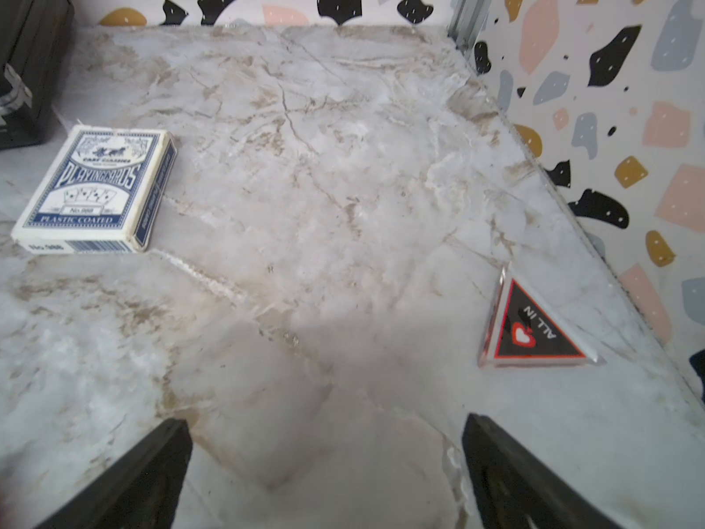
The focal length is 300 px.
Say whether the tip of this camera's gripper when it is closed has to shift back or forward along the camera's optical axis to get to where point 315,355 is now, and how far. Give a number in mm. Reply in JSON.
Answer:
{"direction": "forward", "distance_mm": 66}

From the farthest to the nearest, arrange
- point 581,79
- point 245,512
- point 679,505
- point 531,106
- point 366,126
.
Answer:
point 531,106 → point 581,79 → point 366,126 → point 679,505 → point 245,512

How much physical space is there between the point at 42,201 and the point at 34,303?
57 mm

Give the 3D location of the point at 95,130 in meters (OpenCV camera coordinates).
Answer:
(-0.180, -0.087, 0.192)

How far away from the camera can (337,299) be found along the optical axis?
179mm

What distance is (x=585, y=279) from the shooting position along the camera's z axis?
0.691ft

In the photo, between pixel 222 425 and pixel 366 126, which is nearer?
pixel 222 425

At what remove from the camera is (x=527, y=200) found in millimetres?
240

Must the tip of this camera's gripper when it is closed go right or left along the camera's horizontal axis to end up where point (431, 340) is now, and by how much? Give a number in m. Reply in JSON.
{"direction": "right", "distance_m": 0.052}

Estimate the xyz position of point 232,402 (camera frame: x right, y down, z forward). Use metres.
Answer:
(-0.060, 0.064, 0.144)

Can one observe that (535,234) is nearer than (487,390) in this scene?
No

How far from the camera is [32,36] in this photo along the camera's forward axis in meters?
0.203

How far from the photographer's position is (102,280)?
0.163m

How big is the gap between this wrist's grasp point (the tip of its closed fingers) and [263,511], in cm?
6.6

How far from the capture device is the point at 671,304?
0.239 meters

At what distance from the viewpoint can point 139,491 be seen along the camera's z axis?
0.228 feet

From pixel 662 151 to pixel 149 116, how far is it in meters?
0.397

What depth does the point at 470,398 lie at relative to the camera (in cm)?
16.2

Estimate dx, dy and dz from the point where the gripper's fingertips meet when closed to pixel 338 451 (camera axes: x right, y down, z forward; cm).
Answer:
(0.0, 3.3, 4.6)

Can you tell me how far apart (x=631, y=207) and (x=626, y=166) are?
31 mm

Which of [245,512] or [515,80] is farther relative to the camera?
[515,80]

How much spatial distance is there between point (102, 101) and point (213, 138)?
0.349ft

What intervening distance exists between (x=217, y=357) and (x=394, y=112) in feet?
0.788

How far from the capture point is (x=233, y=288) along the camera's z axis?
17.2cm

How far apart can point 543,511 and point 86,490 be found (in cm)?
9.9

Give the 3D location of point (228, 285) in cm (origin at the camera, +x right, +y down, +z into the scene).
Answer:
(-7.5, 1.2, 17.3)

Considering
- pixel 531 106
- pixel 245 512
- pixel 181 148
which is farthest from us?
pixel 531 106
